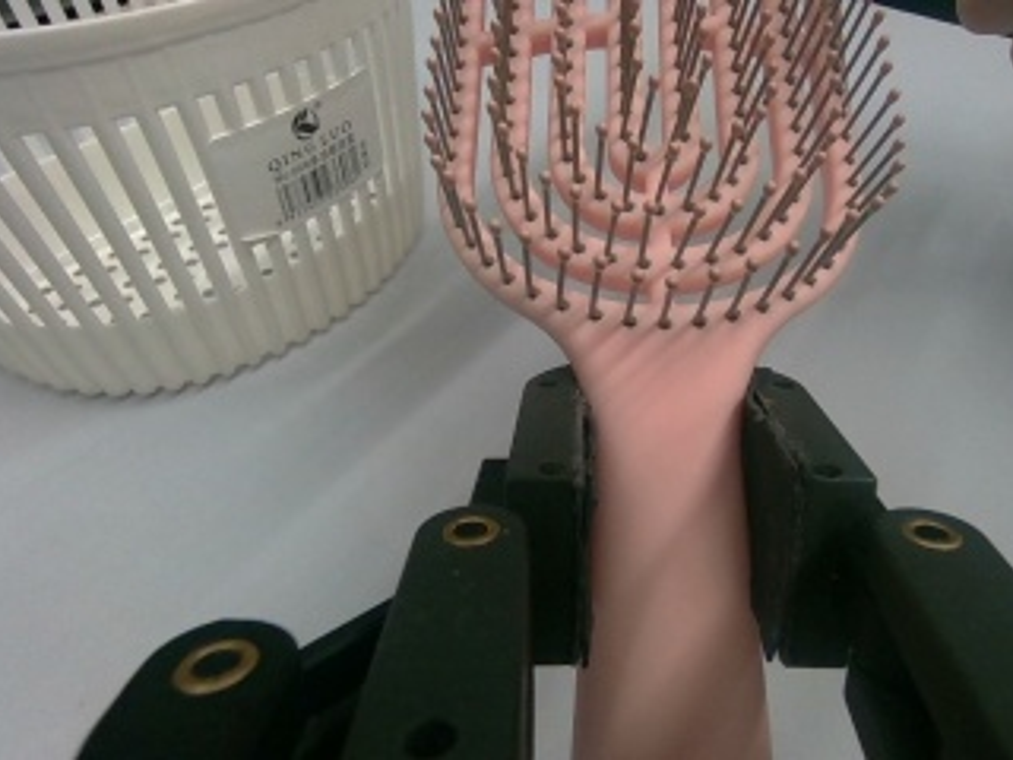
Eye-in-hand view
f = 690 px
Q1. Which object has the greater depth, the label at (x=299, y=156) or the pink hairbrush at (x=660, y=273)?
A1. label

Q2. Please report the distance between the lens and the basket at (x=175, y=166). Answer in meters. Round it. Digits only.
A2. 0.15

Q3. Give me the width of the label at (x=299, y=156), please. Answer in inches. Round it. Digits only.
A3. 1

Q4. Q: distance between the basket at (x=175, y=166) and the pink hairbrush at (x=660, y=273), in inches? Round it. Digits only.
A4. 5

